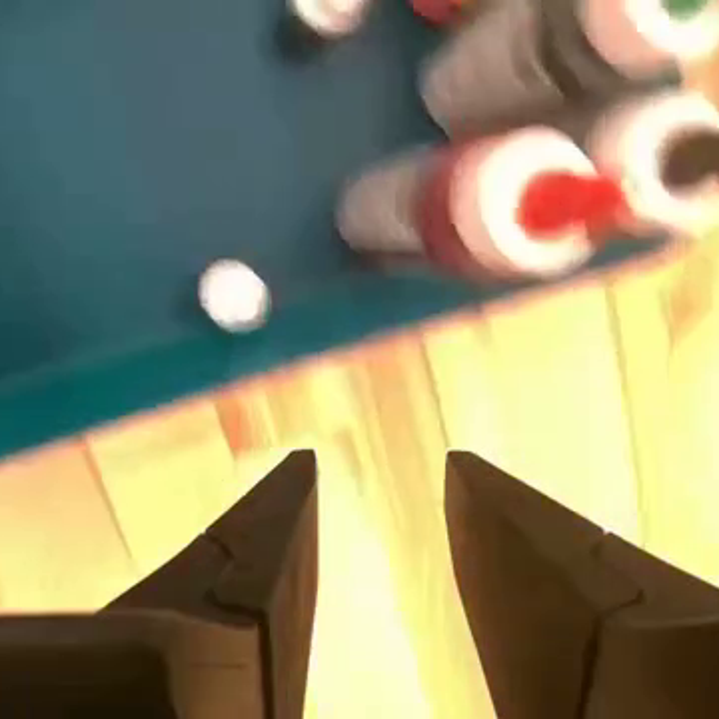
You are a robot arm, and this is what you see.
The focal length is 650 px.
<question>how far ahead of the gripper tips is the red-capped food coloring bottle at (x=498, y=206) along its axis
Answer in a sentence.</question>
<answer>In the pointing direction, the distance still to close between the jaws and the red-capped food coloring bottle at (x=498, y=206) is 4.7 centimetres.</answer>
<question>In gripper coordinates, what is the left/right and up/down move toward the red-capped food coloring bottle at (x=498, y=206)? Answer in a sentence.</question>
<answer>To line the gripper up with the red-capped food coloring bottle at (x=498, y=206) in its own frame, it should move 2.8 centimetres right and 3.8 centimetres up.</answer>
